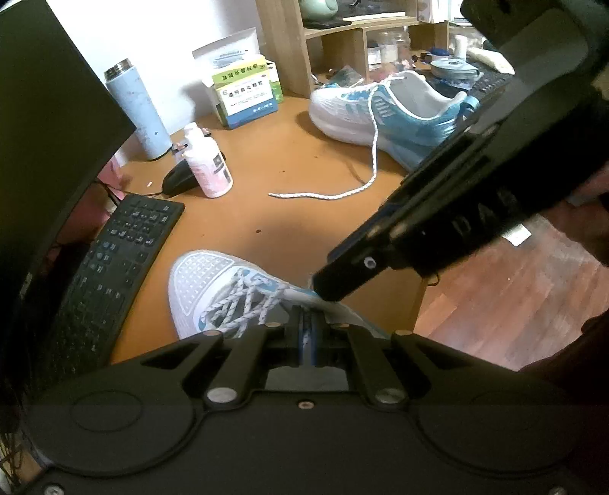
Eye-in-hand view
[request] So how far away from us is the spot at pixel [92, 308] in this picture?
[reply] Depth: 274 millimetres.
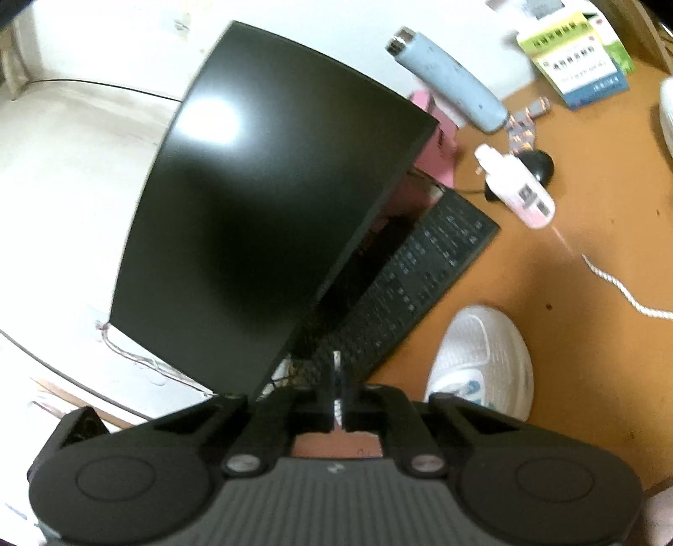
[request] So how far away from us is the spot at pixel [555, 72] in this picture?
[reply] Depth: 228 millimetres.
